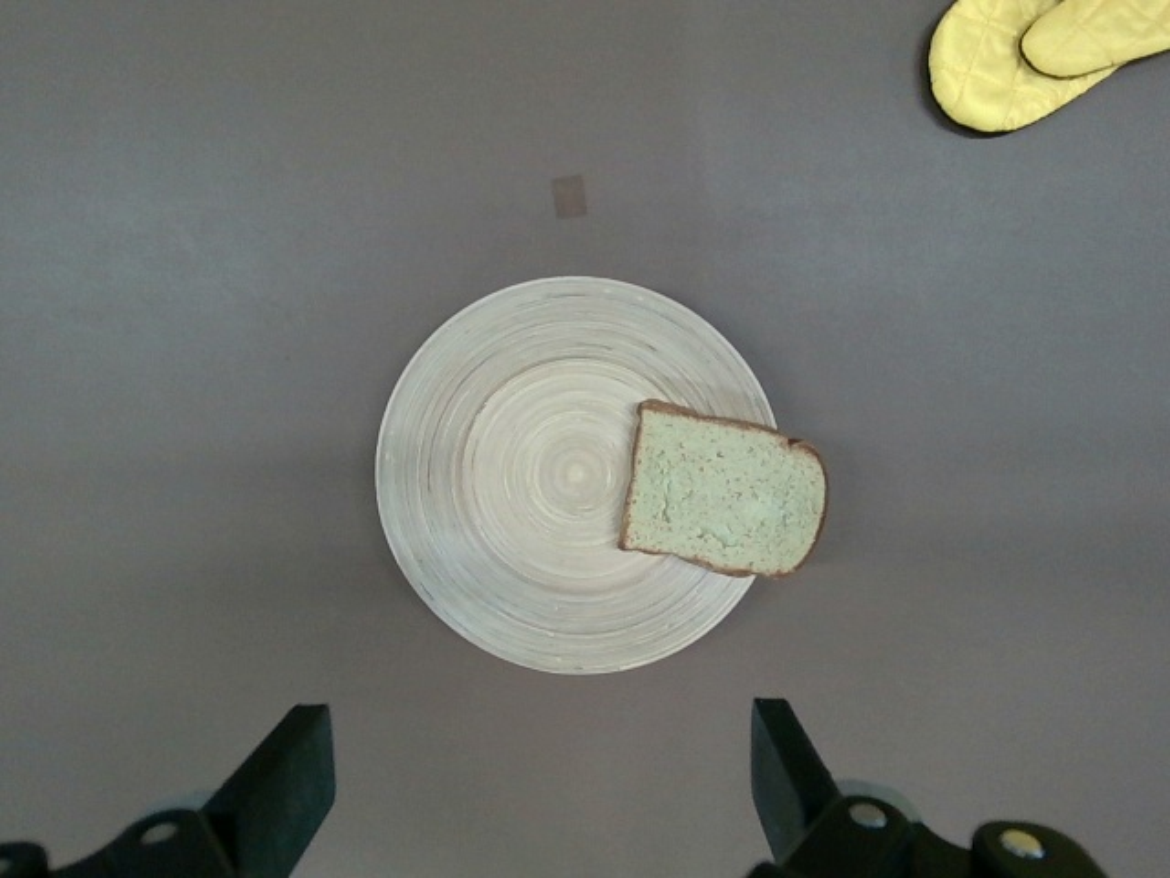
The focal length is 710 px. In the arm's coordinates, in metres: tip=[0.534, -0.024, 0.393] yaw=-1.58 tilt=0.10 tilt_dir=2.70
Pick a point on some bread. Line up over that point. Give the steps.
Bread: at (724, 494)
Going straight down, the gripper lands at: (599, 435)
Offset right in the picture ≈ 0.090 m
Offset up in the picture ≈ -0.036 m
Picture right, in the arm's axes = (cos(yaw), sin(yaw)) = (cos(-1.58), sin(-1.58)) = (-0.009, -1.000)
Picture up, in the arm's axes = (-sin(yaw), cos(yaw)) = (1.000, -0.009)
Move = offset right * picture right + offset up * picture up = 0.090 * (-0.009, -1.000) + (-0.036) * (1.000, -0.009) = (-0.037, -0.090) m
Goal = tip + move = (0.534, -0.024) + (-0.037, -0.090) = (0.497, -0.114) m
Distance to move = sqrt((-0.037)^2 + (-0.090)^2) = 0.097 m
Lined up before the move (within 0.02 m)? 0.097 >= 0.02, so no
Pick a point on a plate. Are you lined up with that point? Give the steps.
Plate: at (505, 439)
Going straight down, the gripper lands at: (599, 435)
Offset right in the picture ≈ -0.074 m
Offset up in the picture ≈ -0.003 m
Picture right, in the arm's axes = (cos(yaw), sin(yaw)) = (cos(-1.58), sin(-1.58)) = (-0.009, -1.000)
Picture up, in the arm's axes = (-sin(yaw), cos(yaw)) = (1.000, -0.009)
Move = offset right * picture right + offset up * picture up = -0.074 * (-0.009, -1.000) + (-0.003) * (1.000, -0.009) = (-0.002, 0.074) m
Goal = tip + move = (0.534, -0.024) + (-0.002, 0.074) = (0.532, 0.050) m
Distance to move = sqrt((-0.002)^2 + 0.074^2) = 0.074 m
Lined up (within 0.02 m)? 0.074 >= 0.02, so no
